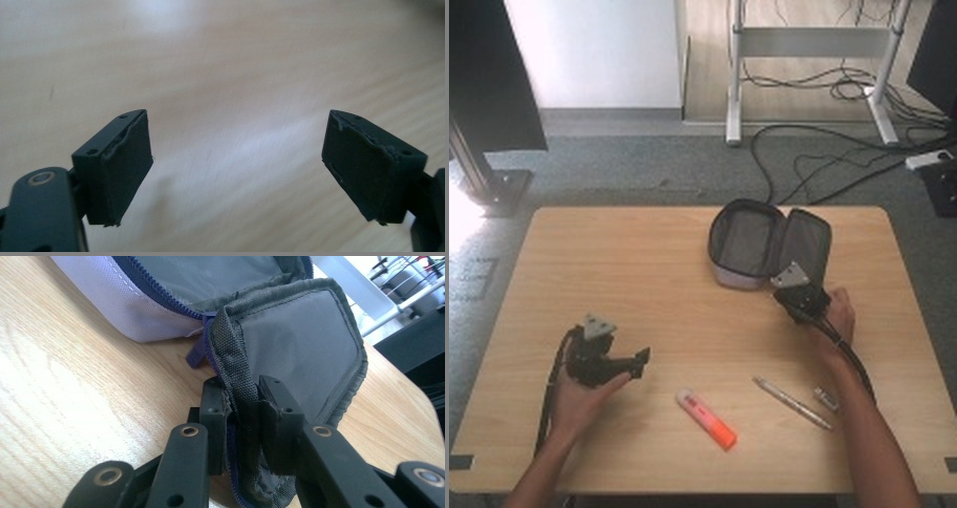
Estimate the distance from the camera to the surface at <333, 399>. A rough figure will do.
17 cm
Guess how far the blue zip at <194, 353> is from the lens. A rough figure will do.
13 cm
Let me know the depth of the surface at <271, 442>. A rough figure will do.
8 cm
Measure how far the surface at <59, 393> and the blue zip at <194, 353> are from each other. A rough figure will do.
7 cm
